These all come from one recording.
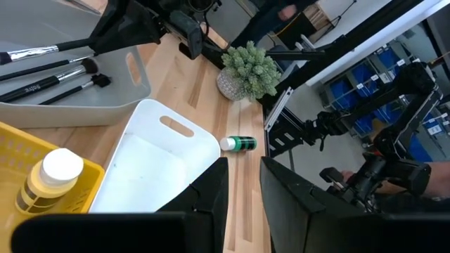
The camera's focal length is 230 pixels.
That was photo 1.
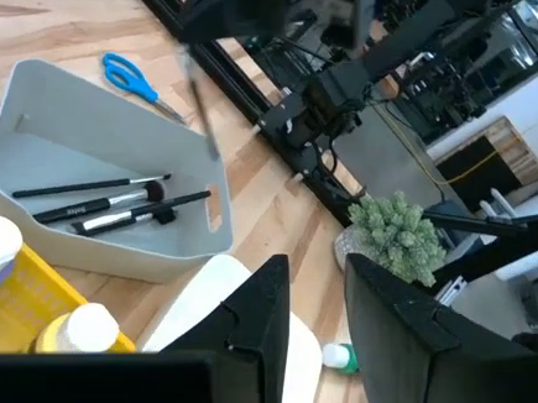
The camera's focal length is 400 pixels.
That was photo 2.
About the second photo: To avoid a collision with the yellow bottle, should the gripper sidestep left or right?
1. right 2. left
1.
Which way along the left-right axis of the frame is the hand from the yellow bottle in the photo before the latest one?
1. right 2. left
1.
